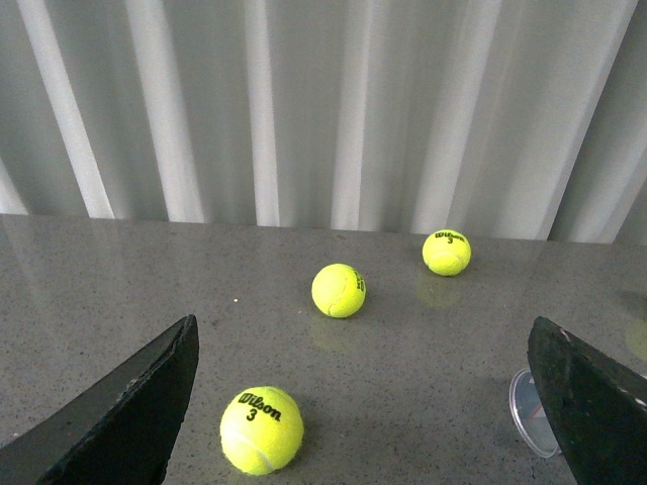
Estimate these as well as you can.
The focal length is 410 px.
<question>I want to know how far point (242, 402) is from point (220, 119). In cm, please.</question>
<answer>45.6</answer>
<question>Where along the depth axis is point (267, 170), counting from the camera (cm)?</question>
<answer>65.5</answer>
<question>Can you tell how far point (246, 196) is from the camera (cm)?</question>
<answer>70.1</answer>
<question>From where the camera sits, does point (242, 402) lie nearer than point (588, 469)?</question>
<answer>No.</answer>
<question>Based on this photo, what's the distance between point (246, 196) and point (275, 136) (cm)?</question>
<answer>13.1</answer>
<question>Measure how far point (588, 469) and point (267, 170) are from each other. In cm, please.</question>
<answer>61.7</answer>
